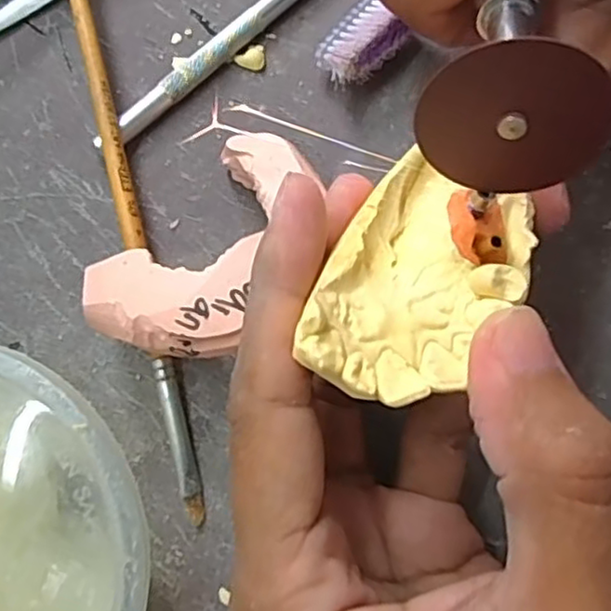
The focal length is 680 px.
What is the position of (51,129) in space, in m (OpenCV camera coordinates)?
(-0.082, -0.057, 0.210)

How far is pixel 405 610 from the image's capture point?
128mm

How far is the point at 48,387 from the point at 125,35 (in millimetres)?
127

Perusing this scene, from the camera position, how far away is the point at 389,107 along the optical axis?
21.3 centimetres

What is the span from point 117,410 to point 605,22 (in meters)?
0.160

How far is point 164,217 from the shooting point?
205 millimetres

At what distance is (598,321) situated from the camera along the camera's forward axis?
0.201 meters

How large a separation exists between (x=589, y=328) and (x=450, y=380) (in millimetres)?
97

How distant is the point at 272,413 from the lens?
126 mm

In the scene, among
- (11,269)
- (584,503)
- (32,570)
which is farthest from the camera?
(11,269)

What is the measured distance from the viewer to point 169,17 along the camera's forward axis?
0.718 feet

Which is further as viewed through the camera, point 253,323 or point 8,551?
point 8,551

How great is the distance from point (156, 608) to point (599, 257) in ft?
0.519

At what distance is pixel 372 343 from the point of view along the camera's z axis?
12.7cm

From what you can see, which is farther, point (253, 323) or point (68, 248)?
point (68, 248)

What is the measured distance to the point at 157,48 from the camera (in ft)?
0.709

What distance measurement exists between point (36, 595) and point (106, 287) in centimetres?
7.5

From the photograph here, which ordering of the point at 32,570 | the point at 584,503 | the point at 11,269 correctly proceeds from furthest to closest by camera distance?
the point at 11,269 > the point at 32,570 > the point at 584,503

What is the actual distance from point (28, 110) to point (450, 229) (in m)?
0.147

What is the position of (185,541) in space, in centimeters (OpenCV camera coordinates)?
(-3.3, 6.3, 18.7)

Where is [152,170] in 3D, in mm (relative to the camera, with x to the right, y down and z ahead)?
(-49, -43, 208)

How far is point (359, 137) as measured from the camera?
21.1 cm

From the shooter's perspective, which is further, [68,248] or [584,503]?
[68,248]
